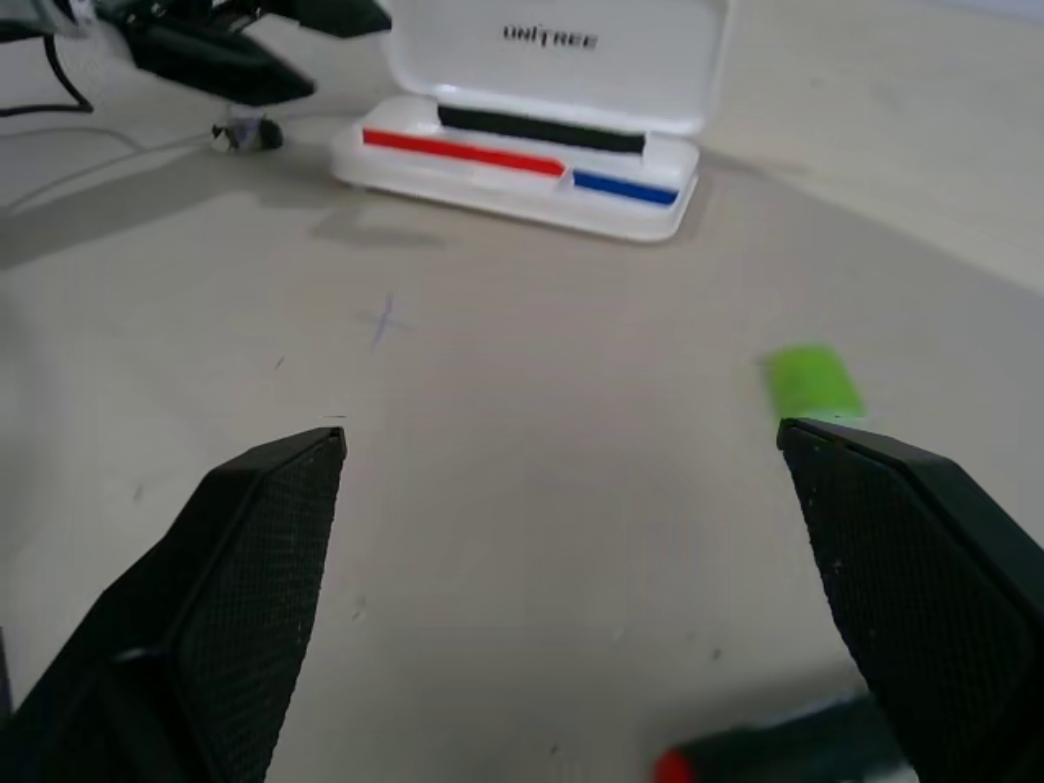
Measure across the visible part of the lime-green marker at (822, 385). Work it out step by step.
True span: about 3.0 cm
Edge pixels: (769, 385), (853, 385)
Apparent span = 853 - 769 = 84 px
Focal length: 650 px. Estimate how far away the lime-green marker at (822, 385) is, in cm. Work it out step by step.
Depth = focal length * true span / apparent span = 650 * 3.0 / 84 = 23.2 cm
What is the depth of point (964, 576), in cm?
6.2
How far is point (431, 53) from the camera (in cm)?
37.2
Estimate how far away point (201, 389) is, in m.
0.256
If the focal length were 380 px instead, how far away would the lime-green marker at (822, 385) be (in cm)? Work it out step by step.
Depth = focal length * true span / apparent span = 380 * 3.0 / 84 = 13.6 cm
